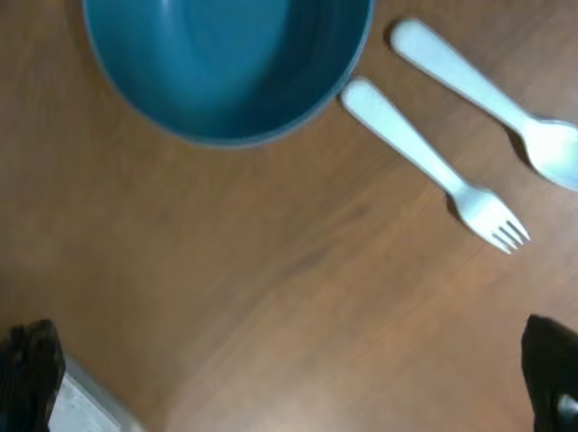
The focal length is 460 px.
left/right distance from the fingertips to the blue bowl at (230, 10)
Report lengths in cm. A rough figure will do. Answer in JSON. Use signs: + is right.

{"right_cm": -4}

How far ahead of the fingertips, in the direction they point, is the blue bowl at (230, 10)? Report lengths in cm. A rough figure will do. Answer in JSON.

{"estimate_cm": 26}

